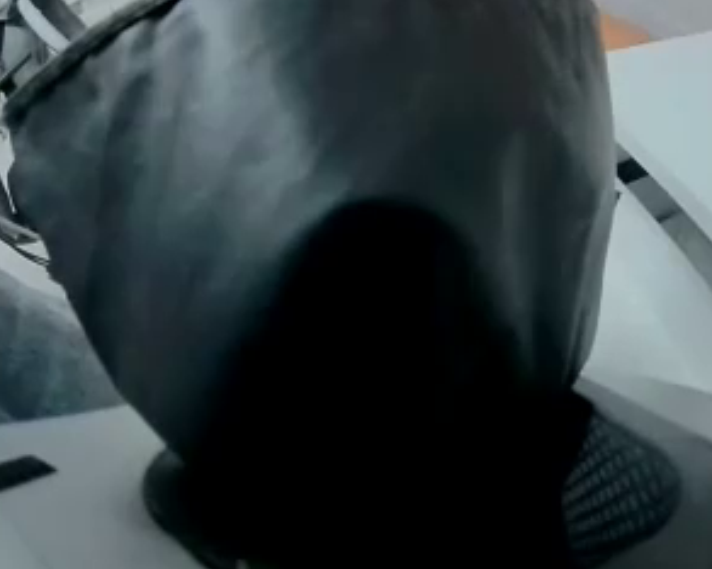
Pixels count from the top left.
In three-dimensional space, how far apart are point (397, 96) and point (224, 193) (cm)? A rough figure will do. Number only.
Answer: 3
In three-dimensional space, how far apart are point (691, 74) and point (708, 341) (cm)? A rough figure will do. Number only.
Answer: 24
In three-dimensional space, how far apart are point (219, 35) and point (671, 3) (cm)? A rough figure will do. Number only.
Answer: 92
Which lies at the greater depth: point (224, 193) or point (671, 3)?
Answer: point (671, 3)
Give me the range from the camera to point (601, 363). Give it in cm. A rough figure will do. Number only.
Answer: 31
